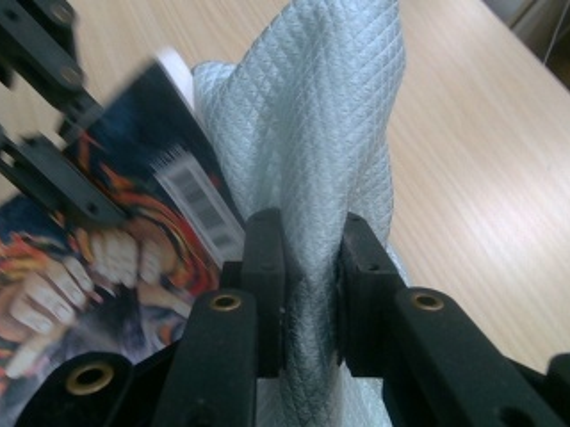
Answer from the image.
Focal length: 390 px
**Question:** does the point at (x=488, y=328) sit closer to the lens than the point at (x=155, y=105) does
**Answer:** No.

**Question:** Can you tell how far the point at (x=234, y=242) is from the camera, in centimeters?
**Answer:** 11.5 centimetres.

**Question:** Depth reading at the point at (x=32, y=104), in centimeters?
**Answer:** 23.2 centimetres.

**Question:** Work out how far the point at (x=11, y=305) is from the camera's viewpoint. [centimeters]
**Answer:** 15.6 centimetres.

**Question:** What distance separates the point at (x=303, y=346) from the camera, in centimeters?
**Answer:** 8.2 centimetres.

